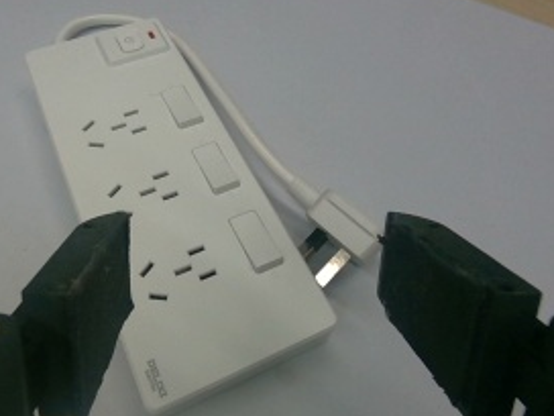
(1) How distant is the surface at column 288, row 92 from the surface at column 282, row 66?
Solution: 2.4 cm
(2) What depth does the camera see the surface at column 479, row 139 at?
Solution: 28.8 cm
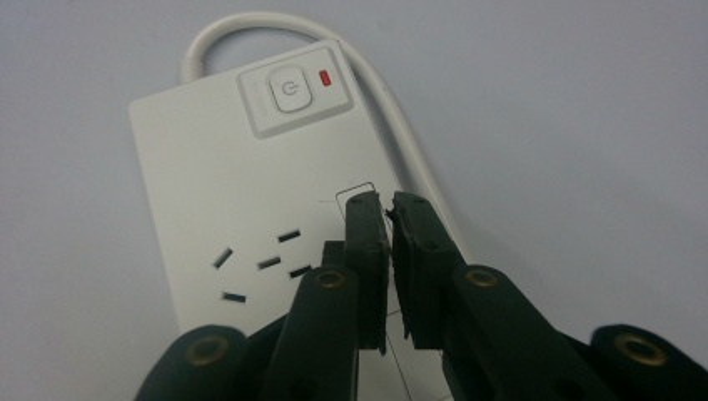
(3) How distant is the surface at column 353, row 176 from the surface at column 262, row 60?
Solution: 6.0 cm
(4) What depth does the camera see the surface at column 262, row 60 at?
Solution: 14.2 cm
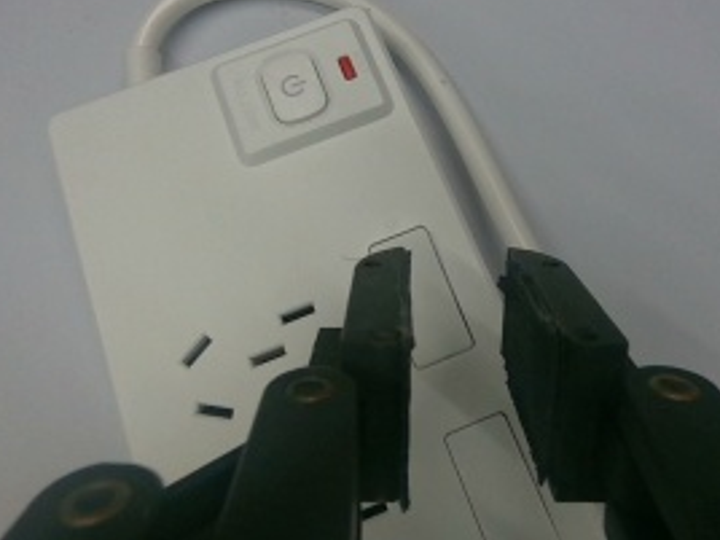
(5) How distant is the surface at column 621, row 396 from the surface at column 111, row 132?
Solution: 13.2 cm
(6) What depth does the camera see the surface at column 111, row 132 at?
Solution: 14.8 cm
